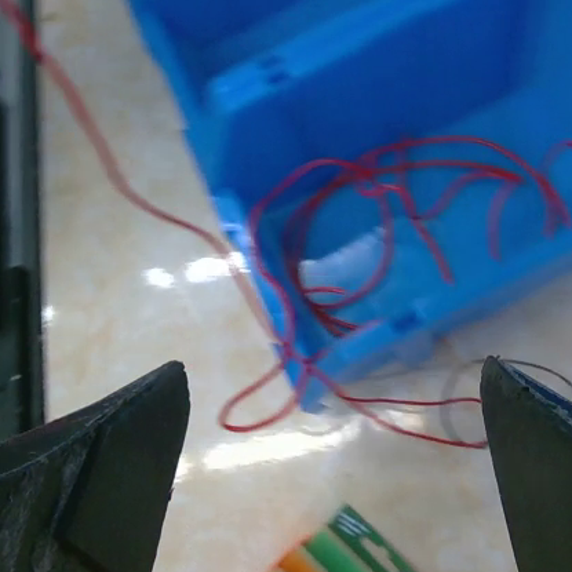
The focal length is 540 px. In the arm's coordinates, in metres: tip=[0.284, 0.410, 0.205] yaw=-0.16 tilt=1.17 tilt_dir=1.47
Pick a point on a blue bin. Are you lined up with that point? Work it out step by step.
Blue bin: at (292, 64)
Spot straight below the gripper: (379, 425)
Error right in the picture ≈ -0.034 m
Error up in the picture ≈ 0.167 m
Picture right, in the arm's axes = (cos(yaw), sin(yaw)) = (cos(-0.16), sin(-0.16)) = (0.987, -0.159)
Picture up, in the arm's axes = (-sin(yaw), cos(yaw)) = (0.159, 0.987)
Move = error right × picture right + error up × picture up = -0.034 × (0.987, -0.159) + 0.167 × (0.159, 0.987) = (-0.007, 0.170) m
Target = tip + move = (0.284, 0.410) + (-0.007, 0.170) = (0.277, 0.580) m
Length of the move = √((-0.007)² + 0.170²) = 0.170 m
Lined up (within 0.02 m)? 0.170 ≥ 0.02, so no
